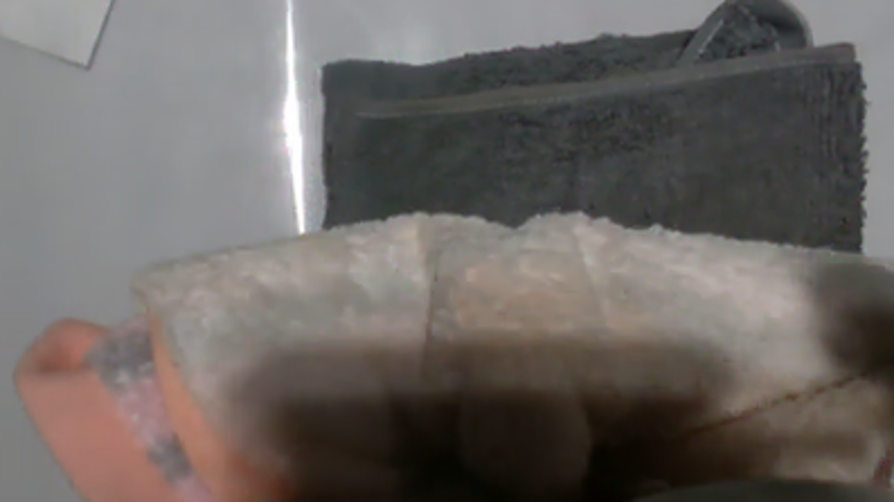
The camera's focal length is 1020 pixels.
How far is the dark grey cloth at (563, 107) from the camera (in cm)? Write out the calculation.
Physical size ≈ 18.8 cm
Opposite edges: (324, 96), (861, 122)
Size in pixels = √((861 − 324)² + (122 − 96)²) = 538 px
Depth = focal length × physical size / size in pixels = 1020 × 18.8 / 538 = 35.6 cm
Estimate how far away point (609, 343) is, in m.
0.150
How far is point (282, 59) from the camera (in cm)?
39.4
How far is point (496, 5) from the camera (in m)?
0.397
